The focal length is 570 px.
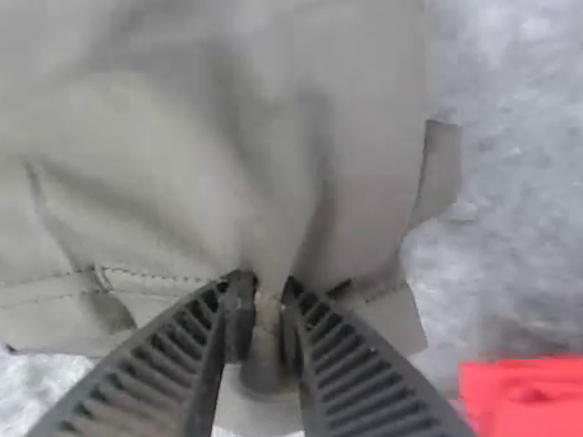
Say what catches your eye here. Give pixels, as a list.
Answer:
- olive shirt [206,95]

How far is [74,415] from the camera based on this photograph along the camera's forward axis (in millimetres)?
84

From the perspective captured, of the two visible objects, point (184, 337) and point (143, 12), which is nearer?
point (184, 337)

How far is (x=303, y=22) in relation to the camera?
0.158m

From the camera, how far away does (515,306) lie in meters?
0.202

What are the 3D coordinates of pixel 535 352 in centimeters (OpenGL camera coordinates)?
(8.7, -4.8, -20.6)

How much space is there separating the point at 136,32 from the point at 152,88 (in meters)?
0.016

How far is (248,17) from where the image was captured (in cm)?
15.7

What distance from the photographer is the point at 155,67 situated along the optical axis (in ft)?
0.518

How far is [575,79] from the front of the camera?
187 millimetres

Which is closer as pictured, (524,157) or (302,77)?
(302,77)

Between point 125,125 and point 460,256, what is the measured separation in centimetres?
11.7

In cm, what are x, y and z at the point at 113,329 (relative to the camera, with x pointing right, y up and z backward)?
(-5.2, -3.2, -17.1)

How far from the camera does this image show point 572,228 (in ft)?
0.647

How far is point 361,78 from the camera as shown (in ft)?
0.524

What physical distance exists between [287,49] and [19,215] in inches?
3.48

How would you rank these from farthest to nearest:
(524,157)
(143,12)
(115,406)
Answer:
1. (524,157)
2. (143,12)
3. (115,406)

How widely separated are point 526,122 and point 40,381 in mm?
184
